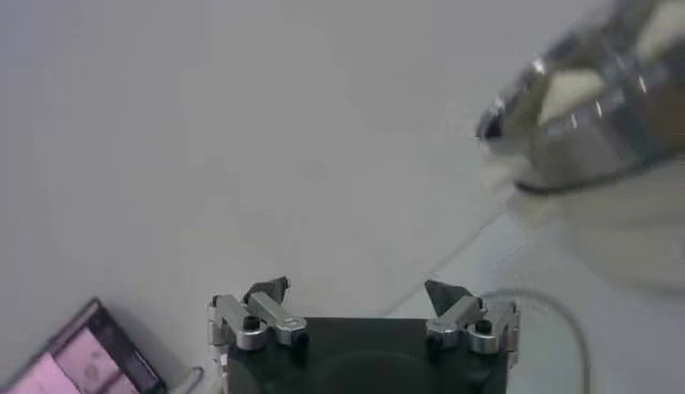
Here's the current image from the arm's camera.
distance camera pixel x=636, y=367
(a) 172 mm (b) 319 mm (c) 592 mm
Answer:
b
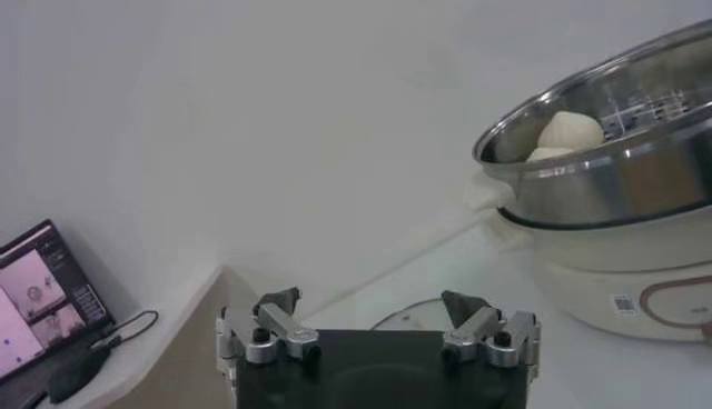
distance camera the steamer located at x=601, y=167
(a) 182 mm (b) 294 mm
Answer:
b
